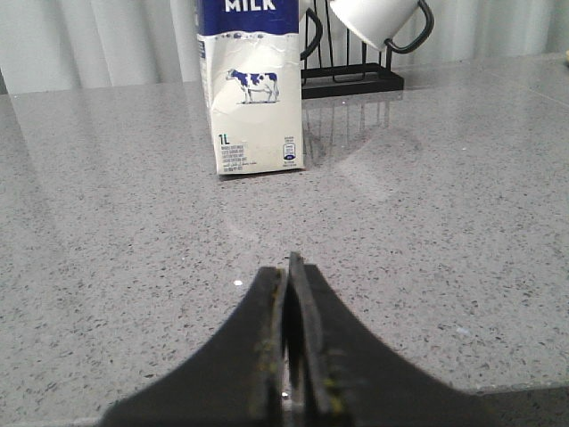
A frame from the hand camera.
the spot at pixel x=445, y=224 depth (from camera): 280 mm
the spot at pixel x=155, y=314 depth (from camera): 224 mm
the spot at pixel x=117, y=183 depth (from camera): 373 mm
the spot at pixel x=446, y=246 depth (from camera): 258 mm
